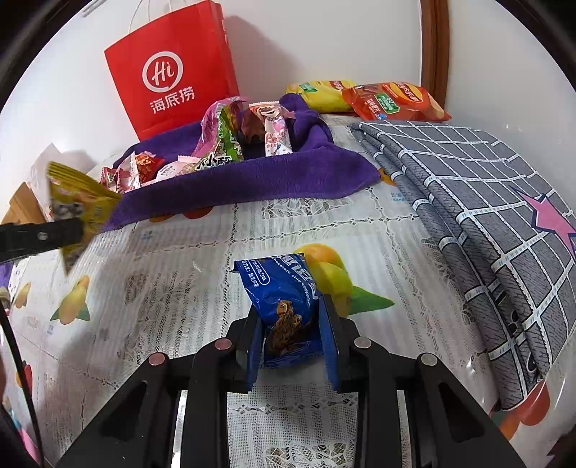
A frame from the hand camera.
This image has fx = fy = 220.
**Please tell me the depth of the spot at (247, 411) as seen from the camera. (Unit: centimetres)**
8.7 centimetres

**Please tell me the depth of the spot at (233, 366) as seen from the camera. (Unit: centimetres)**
6.9 centimetres

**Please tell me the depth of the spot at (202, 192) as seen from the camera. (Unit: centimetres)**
18.6 centimetres

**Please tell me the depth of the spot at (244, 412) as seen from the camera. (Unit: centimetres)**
8.7 centimetres

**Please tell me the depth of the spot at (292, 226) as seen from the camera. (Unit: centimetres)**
17.1 centimetres

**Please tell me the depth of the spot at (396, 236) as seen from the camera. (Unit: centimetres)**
15.3 centimetres

